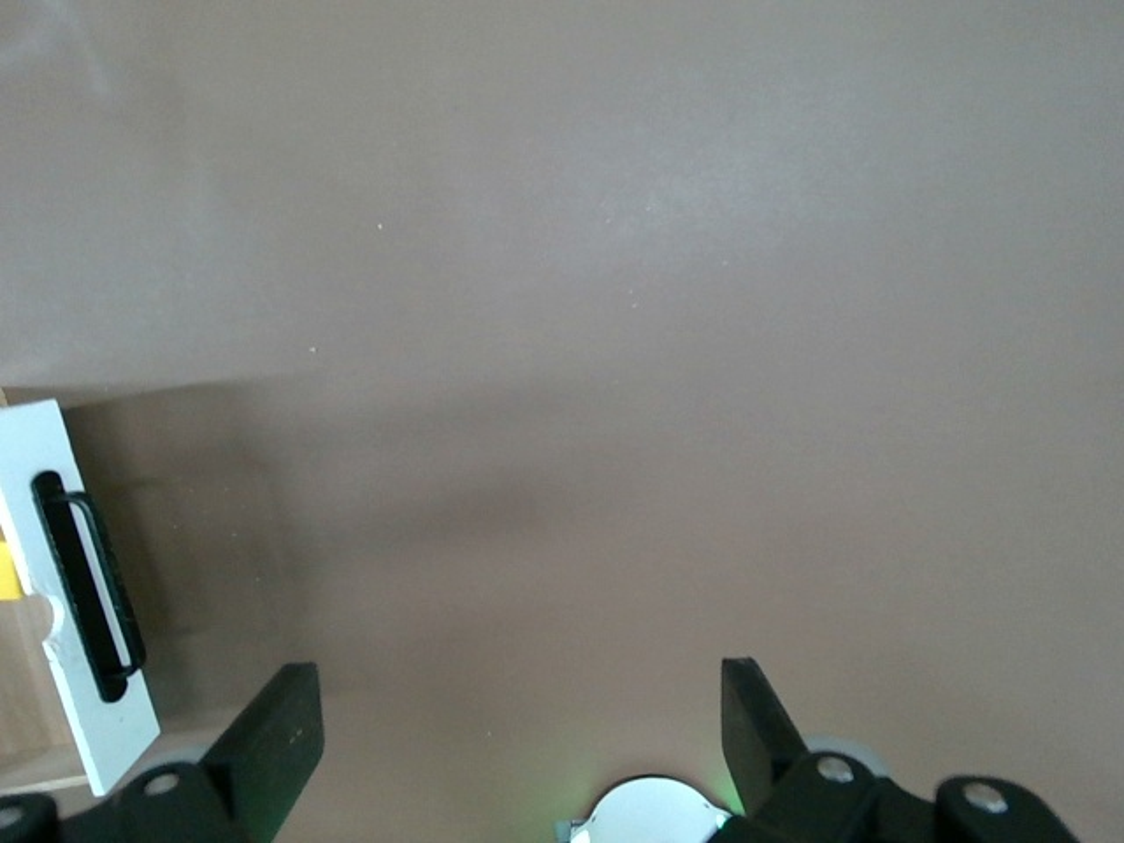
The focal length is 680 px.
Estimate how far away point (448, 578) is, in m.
0.72
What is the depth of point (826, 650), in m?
0.71
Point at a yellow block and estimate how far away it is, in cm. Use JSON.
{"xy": [9, 583], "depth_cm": 52.9}
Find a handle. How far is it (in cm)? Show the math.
Position in the image: (111, 671)
Edges: (57, 475), (127, 685)
Span in pixels = √((127 - 57)² + (685 - 475)²) = 221 px
Physical span ≈ 19.3 cm
Distance = focal length · physical span / span in pixels = 680 · 19.3 / 221 = 59.4 cm
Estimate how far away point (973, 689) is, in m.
0.72
